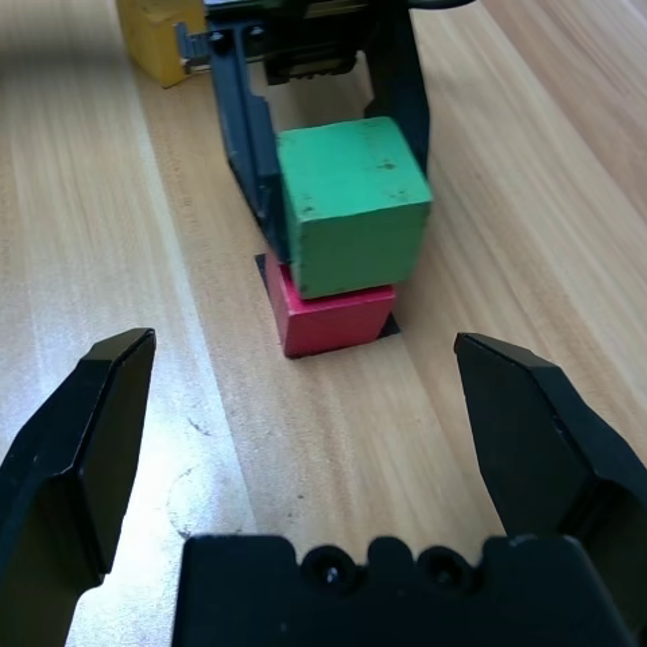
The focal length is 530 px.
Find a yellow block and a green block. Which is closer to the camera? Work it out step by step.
Yellow block: at (147, 20), depth ≈ 26.6 cm
Green block: at (356, 189), depth ≈ 15.9 cm
Compare the depths: 15.9 < 26.6
Closer to the camera: green block
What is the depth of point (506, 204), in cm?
26.4
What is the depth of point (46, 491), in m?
0.076
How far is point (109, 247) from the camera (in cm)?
25.0
